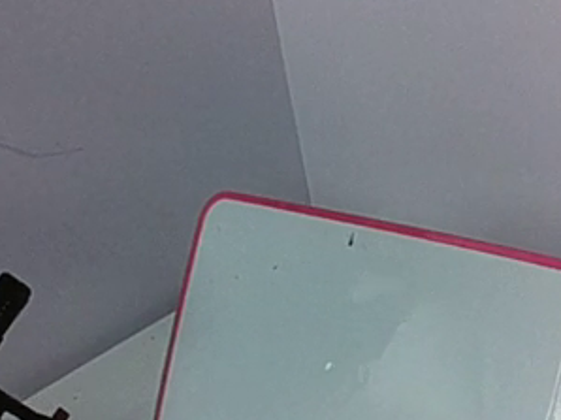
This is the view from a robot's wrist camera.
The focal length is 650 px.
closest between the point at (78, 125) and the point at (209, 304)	point at (209, 304)
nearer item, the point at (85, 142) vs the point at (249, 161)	point at (85, 142)
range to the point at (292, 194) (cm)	99.0
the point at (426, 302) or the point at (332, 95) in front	point at (426, 302)
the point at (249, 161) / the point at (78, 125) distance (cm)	26.3
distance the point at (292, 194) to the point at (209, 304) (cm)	56.1
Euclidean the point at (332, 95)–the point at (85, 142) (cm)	32.8
